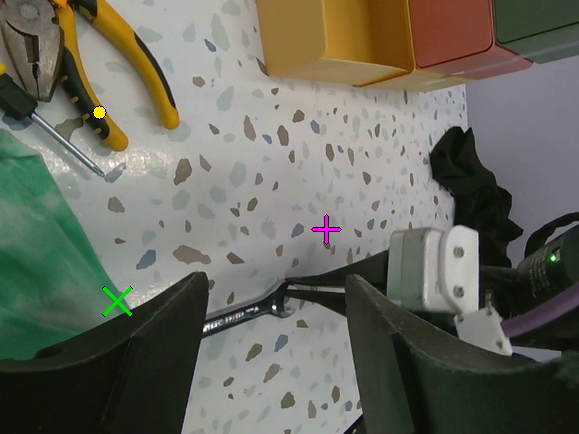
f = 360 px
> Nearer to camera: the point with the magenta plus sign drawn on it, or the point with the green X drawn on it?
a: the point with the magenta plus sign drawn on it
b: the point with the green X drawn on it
b
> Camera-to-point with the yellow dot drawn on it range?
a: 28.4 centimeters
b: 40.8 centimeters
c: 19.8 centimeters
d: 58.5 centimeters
c
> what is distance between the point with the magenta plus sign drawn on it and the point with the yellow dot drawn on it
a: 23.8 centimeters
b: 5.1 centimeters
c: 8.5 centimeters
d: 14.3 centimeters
a
